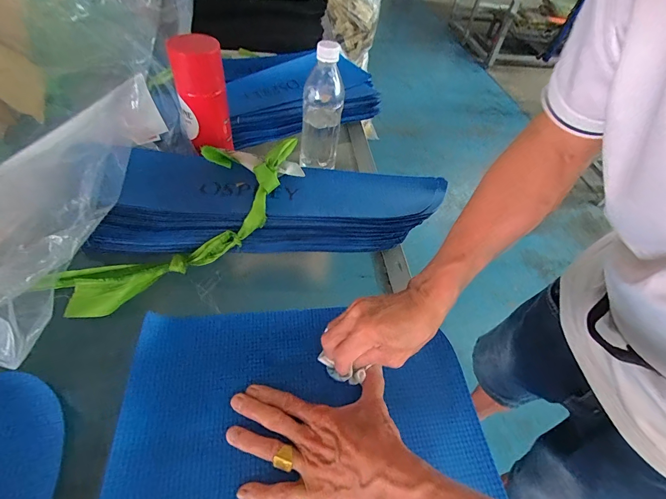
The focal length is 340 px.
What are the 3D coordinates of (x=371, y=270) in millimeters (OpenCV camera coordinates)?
(96, 53, 850)

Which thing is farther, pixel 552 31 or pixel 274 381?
pixel 552 31

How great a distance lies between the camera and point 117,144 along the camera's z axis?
45.0 centimetres

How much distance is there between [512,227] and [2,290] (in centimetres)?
45.1

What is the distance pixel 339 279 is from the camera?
2.782 feet

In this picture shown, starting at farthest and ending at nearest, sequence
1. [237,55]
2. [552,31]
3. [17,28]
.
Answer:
[552,31], [237,55], [17,28]

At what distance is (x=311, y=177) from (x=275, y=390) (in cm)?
27.2

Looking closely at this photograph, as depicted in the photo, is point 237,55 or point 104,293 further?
point 237,55

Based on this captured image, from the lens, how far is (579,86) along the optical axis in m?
0.27

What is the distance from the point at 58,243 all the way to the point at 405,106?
76.18 inches

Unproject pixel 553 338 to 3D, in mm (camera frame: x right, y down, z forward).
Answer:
(324, 131, 499)

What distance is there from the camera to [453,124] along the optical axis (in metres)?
1.97

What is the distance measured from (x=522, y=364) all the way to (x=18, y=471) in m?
0.64

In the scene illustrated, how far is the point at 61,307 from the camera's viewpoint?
1.278ft

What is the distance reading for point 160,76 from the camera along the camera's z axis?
621 millimetres

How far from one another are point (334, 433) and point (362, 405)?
0.04 m

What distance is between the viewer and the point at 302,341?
398 mm

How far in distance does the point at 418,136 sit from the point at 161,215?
168.6 centimetres

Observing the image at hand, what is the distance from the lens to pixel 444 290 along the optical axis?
33.9cm

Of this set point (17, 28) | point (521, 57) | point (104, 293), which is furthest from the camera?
point (521, 57)

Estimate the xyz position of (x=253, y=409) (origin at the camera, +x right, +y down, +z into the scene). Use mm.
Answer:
(-78, 157, 334)

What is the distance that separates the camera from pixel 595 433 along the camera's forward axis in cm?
45.5

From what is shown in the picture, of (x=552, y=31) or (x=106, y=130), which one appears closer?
(x=106, y=130)
